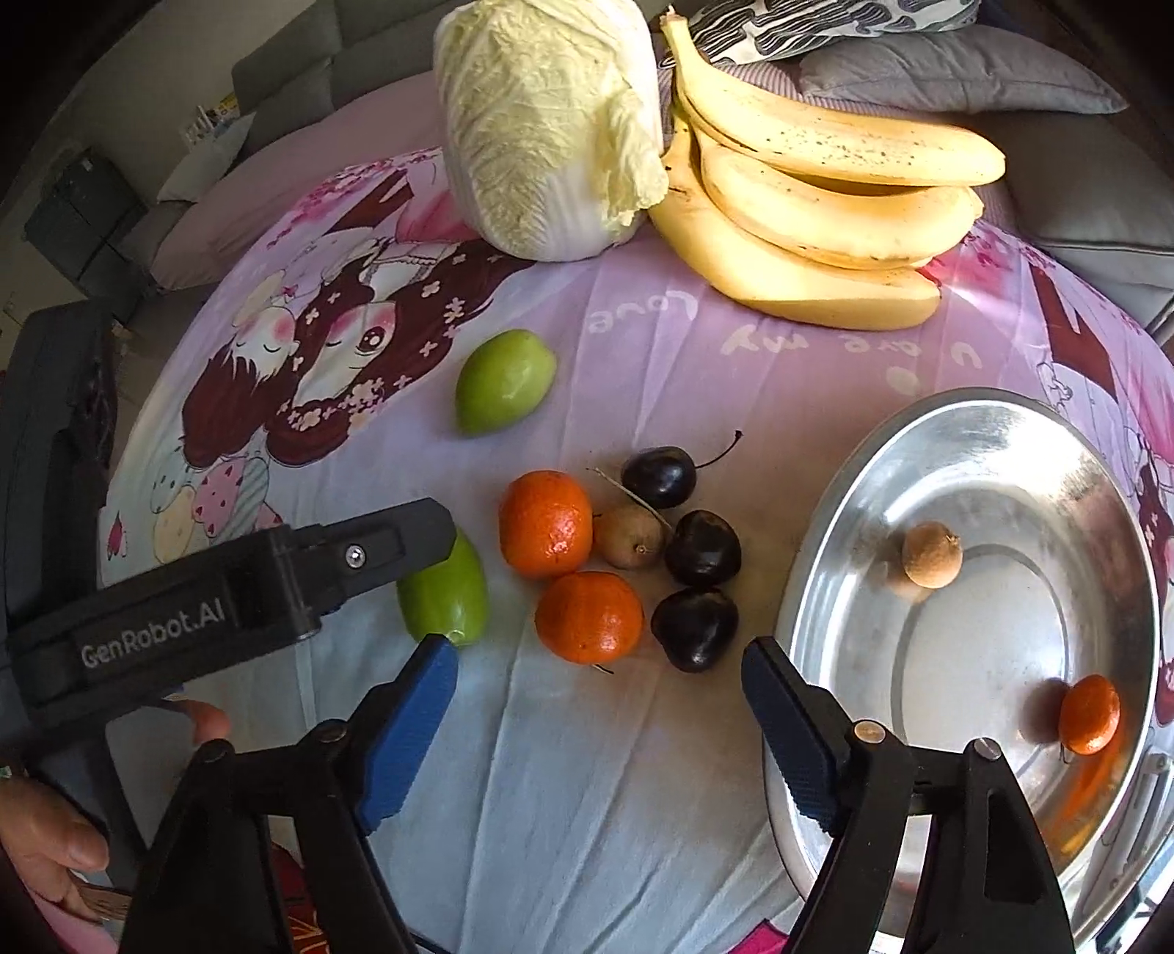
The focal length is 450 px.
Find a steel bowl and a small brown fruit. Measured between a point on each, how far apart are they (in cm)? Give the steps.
Steel bowl: pixel (844, 624), depth ≈ 14.9 cm
Small brown fruit: pixel (629, 536), depth ≈ 16.0 cm
Offset across the image ≈ 8.9 cm
Depth offset = 16.0 - 14.9 = 1.1 cm
Straight-line distance = sqrt(offset across the image^2 + depth offset^2) = sqrt(8.9^2 + 1.1^2) = 9.0 cm
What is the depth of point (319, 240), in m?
0.304
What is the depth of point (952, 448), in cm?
14.6
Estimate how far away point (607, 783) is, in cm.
14.7
